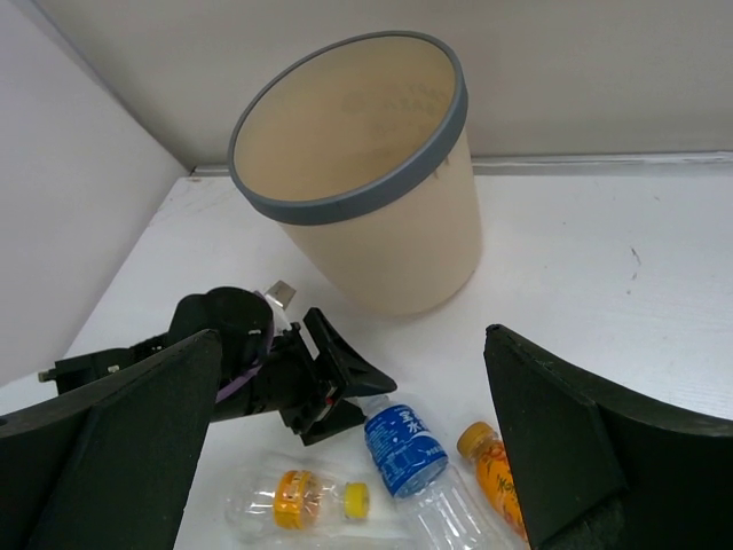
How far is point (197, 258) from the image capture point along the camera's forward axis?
30.41 inches

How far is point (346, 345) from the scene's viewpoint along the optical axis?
1.541 ft

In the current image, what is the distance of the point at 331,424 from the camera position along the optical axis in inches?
18.53

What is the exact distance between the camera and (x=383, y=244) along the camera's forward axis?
42.2cm

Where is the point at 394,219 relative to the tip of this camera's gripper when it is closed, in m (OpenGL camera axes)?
(0.028, 0.071, -0.248)

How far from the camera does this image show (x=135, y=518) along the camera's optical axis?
94 mm

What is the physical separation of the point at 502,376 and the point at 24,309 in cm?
84.1

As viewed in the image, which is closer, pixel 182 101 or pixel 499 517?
pixel 499 517

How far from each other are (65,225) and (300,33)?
516 mm

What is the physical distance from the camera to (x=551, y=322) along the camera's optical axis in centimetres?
50.3

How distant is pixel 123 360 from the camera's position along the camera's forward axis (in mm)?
347

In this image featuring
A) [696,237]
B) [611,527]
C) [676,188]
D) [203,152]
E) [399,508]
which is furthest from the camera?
[203,152]

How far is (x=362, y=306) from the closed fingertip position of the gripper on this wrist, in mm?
430

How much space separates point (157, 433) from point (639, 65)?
0.595 meters

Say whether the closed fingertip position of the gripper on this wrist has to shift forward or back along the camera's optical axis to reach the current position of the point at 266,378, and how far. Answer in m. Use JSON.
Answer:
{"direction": "forward", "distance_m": 0.247}

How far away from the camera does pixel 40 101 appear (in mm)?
726

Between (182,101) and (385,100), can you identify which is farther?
(182,101)

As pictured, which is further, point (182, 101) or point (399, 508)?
point (182, 101)

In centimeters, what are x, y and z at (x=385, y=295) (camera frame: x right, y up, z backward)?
(1.9, -1.9, -51.0)

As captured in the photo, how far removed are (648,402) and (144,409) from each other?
103mm

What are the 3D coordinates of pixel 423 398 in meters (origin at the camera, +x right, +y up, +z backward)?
(0.061, -0.135, -0.509)

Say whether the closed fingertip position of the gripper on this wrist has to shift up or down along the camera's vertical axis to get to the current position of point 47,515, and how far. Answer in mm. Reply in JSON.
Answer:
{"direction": "down", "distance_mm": 17}

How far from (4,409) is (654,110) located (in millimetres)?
695

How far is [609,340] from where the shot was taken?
0.471 m

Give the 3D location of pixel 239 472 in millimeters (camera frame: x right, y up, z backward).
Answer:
(-154, -232, -537)

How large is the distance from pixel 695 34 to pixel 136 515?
60.5 cm

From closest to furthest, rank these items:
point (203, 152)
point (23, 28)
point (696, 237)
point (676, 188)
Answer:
1. point (696, 237)
2. point (676, 188)
3. point (23, 28)
4. point (203, 152)
